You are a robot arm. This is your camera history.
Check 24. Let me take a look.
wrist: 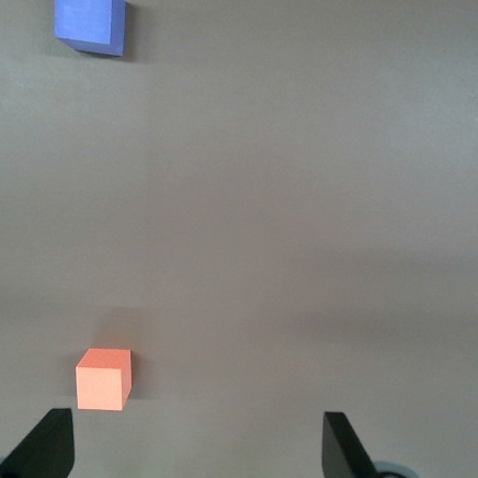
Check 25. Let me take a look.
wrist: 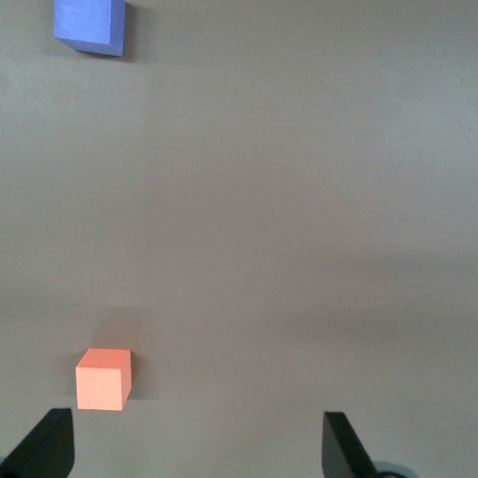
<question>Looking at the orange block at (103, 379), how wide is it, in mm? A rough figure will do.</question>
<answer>The estimated width of the orange block at (103, 379) is 75 mm.</answer>
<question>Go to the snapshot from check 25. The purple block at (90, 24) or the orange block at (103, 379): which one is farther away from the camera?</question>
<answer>As for the purple block at (90, 24) and the orange block at (103, 379), the farther away is the orange block.</answer>
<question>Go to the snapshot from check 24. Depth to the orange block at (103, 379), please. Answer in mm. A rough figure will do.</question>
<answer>The range from the camera to the orange block at (103, 379) is 560 mm.</answer>
